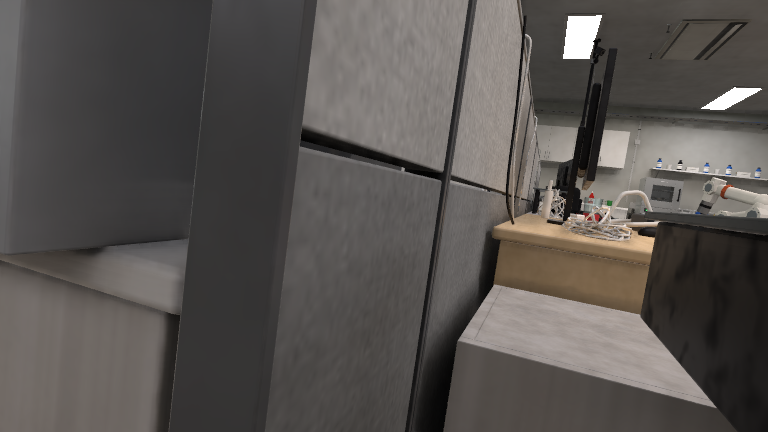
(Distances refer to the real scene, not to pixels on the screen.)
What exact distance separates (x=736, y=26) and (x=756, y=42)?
1.898 feet

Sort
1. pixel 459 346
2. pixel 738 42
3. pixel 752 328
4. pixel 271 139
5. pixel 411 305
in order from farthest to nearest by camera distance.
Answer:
pixel 738 42 → pixel 459 346 → pixel 411 305 → pixel 752 328 → pixel 271 139

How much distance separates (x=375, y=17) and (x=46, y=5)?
167mm

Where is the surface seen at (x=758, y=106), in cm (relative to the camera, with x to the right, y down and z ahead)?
(543.3, -158.9, 614.5)

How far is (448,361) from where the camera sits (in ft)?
2.399

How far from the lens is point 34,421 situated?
11.24 inches

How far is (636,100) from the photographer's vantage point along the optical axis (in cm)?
671.2

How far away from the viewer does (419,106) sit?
36.4 cm

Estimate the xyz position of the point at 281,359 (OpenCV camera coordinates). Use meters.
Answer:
(-0.053, 0.074, 0.218)

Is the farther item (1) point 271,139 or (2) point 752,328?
(2) point 752,328

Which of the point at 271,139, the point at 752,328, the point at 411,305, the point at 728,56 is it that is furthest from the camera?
the point at 728,56

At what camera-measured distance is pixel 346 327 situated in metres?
0.291

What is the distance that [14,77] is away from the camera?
0.197 metres

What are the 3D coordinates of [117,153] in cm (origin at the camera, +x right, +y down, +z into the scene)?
(-15.5, -3.6, 24.7)

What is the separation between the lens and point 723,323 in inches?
9.54

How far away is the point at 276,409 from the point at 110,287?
0.390 feet

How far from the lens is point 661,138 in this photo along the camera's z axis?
275.80 inches

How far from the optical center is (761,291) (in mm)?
208

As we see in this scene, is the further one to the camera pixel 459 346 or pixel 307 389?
pixel 459 346

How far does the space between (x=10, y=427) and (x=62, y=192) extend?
0.650 ft

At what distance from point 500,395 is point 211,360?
1.323 ft

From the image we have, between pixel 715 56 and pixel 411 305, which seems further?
pixel 715 56

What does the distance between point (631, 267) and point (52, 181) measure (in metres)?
0.918
